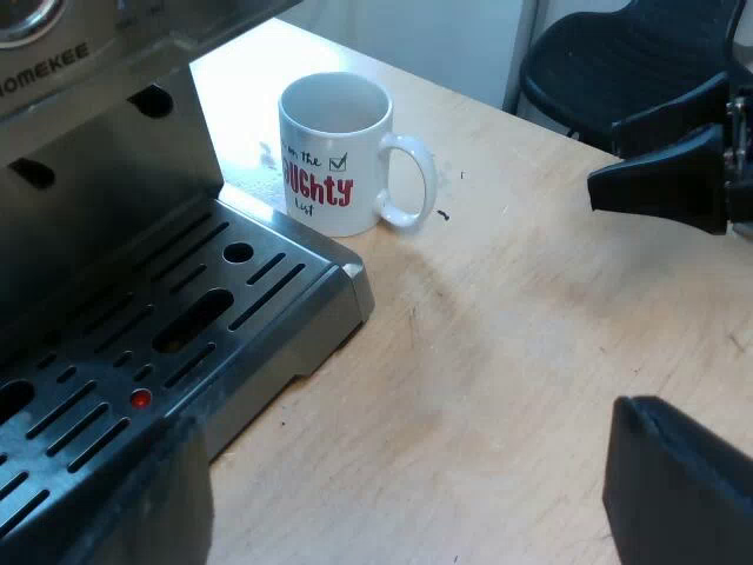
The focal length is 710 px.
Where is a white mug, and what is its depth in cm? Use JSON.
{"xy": [338, 138], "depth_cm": 47.2}
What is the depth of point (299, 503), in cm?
39.5
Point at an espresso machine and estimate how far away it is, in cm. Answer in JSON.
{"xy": [162, 308], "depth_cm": 41.0}
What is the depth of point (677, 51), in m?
1.14
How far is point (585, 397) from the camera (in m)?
0.46
